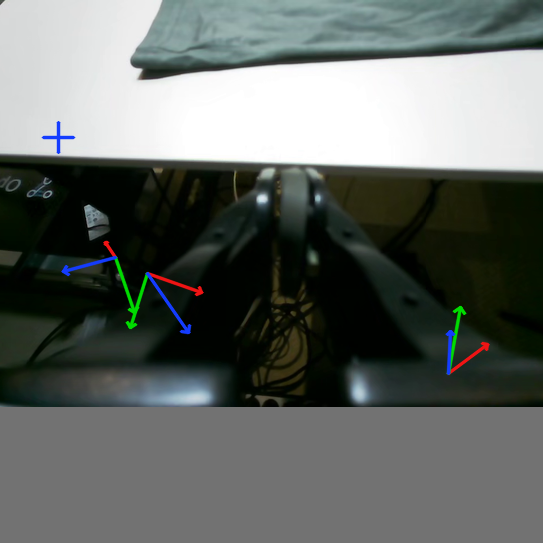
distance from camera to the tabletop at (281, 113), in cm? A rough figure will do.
About 16 cm.
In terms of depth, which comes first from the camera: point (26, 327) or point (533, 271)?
Point (533, 271).
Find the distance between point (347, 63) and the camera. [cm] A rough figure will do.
About 17 cm.
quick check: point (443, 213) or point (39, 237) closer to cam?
Point (39, 237).
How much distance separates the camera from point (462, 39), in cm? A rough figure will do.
About 16 cm.
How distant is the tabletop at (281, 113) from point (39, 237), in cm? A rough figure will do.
About 74 cm.
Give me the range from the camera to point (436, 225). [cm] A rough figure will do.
About 92 cm.
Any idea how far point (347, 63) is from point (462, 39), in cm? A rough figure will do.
About 6 cm.
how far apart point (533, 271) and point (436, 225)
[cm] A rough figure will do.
About 27 cm.
